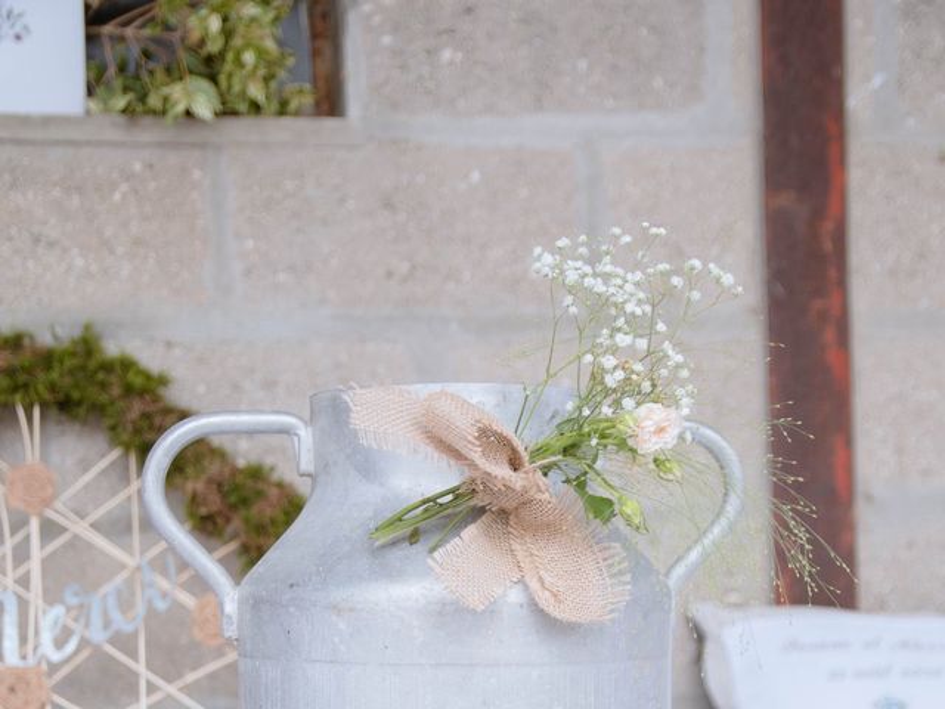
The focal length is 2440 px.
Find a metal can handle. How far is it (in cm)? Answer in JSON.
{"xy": [160, 479], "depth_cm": 191.3}
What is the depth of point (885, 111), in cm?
271.7
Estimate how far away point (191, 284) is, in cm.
249.0
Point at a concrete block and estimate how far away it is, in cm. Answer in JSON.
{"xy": [397, 226], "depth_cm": 255.5}
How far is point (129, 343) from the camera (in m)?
2.47
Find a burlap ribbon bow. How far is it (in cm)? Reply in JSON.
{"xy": [510, 508], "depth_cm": 181.4}
